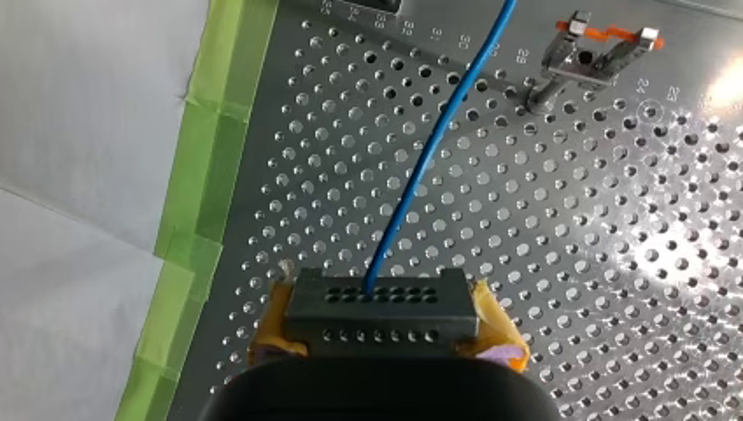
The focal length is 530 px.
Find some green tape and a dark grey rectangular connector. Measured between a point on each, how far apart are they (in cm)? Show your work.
Green tape: pixel (223, 88), depth ≈ 38.7 cm
Dark grey rectangular connector: pixel (421, 320), depth ≈ 11.4 cm
Difference across the image ≈ 17.0 cm
Depth difference = 38.7 - 11.4 = 27.3 cm
Straight-line distance = sqrt(difference across the image^2 + depth difference^2) = sqrt(17.0^2 + 27.3^2) = 32.2 cm
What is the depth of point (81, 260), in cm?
41.8
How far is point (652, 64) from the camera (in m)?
0.346
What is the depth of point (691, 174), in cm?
34.8
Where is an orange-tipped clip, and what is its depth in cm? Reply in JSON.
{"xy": [600, 35], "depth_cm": 19.9}
